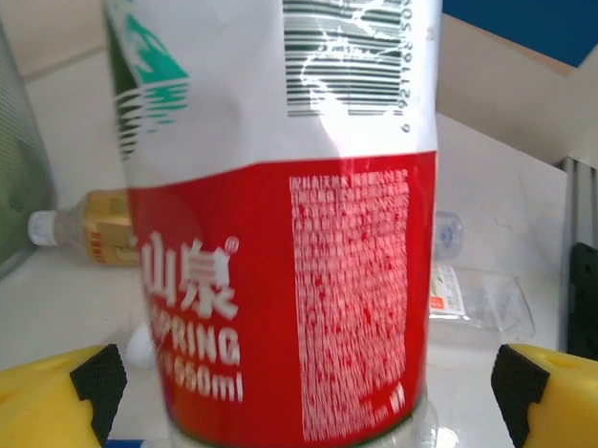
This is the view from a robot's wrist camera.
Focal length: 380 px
Work out how far the point at (100, 386) is from the camera's viewpoint.
~86 millimetres

i need the depth for the point at (579, 293)
~422 millimetres

Which is farther from the spot the photo was taken from, the point at (441, 348) or the point at (449, 138)?
the point at (449, 138)

I want to know how far the point at (533, 191) is from the camera.
~542 millimetres

In this photo, does the point at (506, 83) lie less than 1000 millimetres from the point the shot was taken from?
yes

